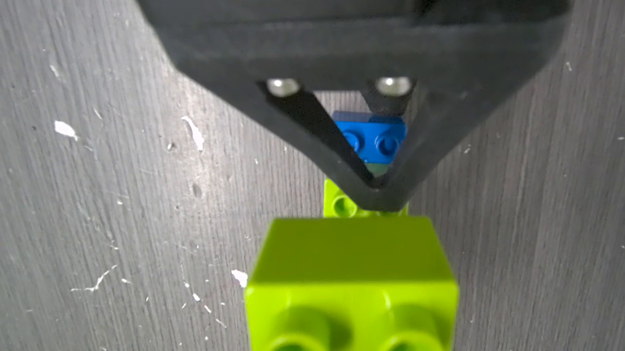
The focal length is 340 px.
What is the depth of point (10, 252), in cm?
17.9
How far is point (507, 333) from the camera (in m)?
0.188
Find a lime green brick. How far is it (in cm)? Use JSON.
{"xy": [352, 291], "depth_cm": 5.7}
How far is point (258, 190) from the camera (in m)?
0.166
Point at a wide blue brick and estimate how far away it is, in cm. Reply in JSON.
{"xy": [375, 133], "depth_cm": 14.0}
